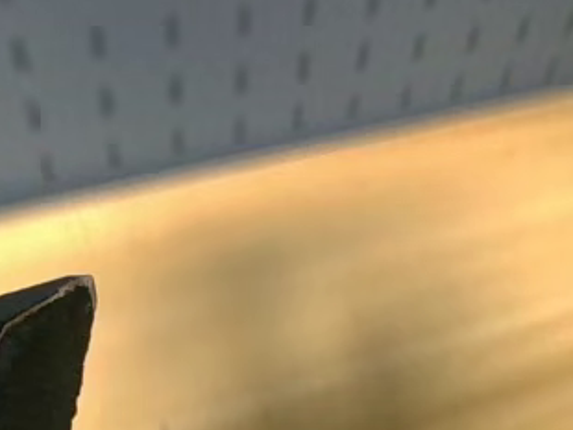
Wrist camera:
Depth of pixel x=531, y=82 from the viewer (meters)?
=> Looks like 0.345 m.
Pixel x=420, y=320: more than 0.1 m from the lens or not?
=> Yes.
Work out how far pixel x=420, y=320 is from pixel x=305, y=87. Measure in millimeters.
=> It's about 107 mm.
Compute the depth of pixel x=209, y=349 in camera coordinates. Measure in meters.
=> It's roughly 0.245 m from the lens.
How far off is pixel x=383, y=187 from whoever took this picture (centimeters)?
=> 30.4 cm or so.
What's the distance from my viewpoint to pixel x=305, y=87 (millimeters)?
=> The depth is 301 mm.
